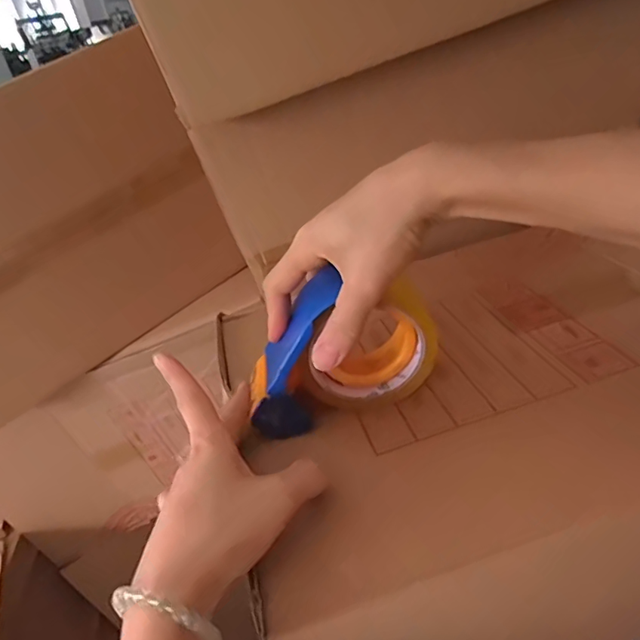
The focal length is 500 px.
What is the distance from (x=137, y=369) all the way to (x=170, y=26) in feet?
1.631

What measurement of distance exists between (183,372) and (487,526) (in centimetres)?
21.4

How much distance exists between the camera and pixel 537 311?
42.9 cm

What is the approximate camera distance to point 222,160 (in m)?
0.558

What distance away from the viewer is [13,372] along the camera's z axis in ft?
2.261

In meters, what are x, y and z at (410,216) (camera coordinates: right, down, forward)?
(0.050, -0.058, 0.280)

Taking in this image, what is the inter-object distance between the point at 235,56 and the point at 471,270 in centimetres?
31.1

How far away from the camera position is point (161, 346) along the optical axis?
2.586 feet

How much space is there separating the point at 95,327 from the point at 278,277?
0.507m

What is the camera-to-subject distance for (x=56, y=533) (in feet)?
3.002

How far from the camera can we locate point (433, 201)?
27.7cm

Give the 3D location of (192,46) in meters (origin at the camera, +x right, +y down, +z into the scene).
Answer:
(-0.118, -0.253, 0.464)

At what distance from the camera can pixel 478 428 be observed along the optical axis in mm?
335

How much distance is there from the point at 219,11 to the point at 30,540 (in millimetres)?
910

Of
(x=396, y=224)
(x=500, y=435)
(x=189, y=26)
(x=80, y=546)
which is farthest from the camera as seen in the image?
(x=80, y=546)

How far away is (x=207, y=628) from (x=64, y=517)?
32.00 inches

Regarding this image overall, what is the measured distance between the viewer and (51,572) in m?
0.919

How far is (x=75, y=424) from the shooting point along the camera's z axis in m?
0.794

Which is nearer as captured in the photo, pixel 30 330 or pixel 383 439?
pixel 383 439

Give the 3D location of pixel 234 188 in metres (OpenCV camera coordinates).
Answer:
(-0.099, -0.152, 0.579)

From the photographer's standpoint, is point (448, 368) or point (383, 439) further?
point (448, 368)

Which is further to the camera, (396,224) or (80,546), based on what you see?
(80,546)

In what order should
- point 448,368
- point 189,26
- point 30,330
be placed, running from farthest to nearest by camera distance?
1. point 30,330
2. point 189,26
3. point 448,368
